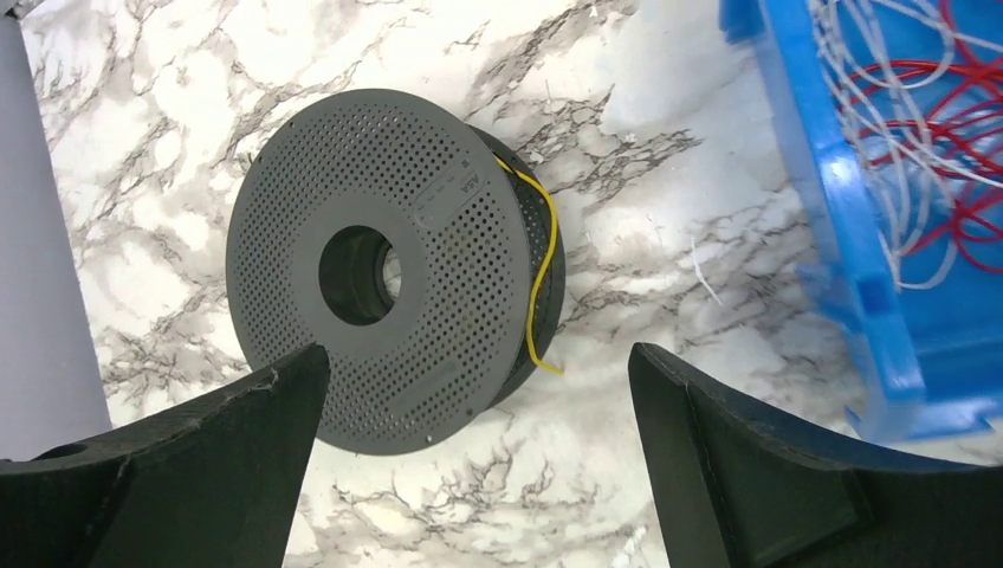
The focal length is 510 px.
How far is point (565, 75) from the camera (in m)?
0.30
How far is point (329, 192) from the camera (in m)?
0.28
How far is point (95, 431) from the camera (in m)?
0.50
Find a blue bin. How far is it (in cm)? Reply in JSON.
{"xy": [924, 334], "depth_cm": 23.8}
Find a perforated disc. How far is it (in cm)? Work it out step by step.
Position in the image: (374, 178)
Edge pixels: (379, 90), (379, 453)
Size in pixels = 453 - 90 = 363 px
Actual size ≈ 19.5 cm
Distance from the camera = focal length × actual size / size in pixels = 510 × 19.5 / 363 = 27.4 cm
